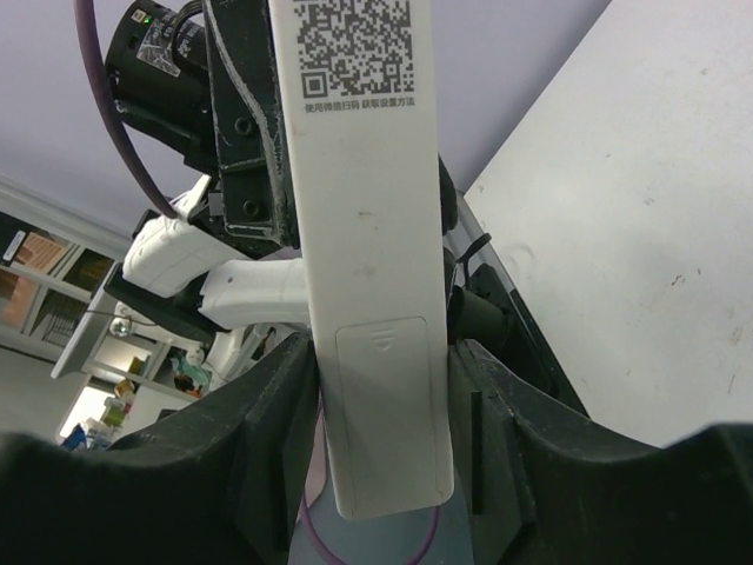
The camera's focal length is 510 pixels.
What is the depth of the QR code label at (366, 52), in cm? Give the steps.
Actual size ~ 2.6 cm
Endpoints: (300, 56), (412, 50)
Size in pixels = sqrt((412 - 300)**2 + (56 - 50)**2) = 112 px
Depth = focal length * actual size / size in pixels = 510 * 2.6 / 112 = 11.8 cm
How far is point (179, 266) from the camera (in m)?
0.453
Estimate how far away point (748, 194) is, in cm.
33.5
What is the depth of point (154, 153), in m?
0.629
